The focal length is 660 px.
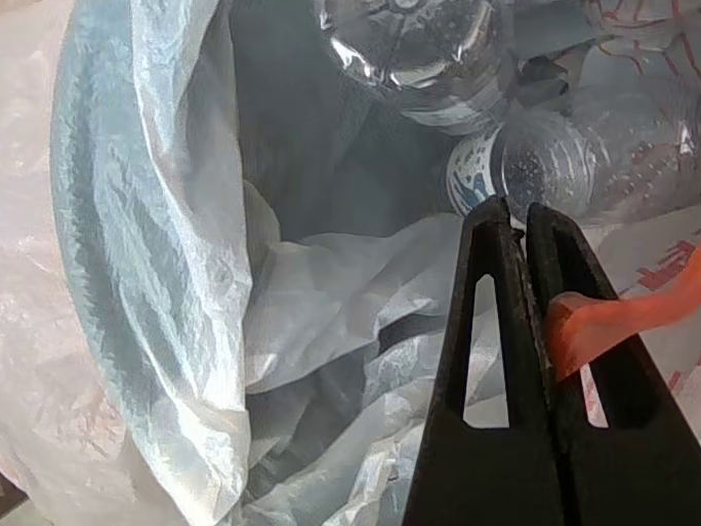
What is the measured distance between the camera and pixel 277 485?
8.67 inches

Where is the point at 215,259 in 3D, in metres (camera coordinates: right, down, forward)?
(-0.036, -0.001, 0.193)

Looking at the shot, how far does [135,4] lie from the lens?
6.86 inches

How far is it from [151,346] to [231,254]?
0.037m

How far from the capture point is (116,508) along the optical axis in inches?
21.32

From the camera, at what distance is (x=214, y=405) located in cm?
20.1

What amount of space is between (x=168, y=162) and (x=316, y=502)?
10.9 centimetres

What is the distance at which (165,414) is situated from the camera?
0.207 metres

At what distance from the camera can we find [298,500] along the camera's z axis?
20.9cm

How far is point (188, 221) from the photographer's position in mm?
190

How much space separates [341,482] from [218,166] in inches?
3.98

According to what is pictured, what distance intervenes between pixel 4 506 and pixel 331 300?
64.3cm

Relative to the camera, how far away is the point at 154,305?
0.660 feet

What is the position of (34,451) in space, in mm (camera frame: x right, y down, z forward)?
(-221, 134, 521)

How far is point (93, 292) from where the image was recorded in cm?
20.0

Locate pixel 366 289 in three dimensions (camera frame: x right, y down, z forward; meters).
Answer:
(0.007, 0.010, 0.241)
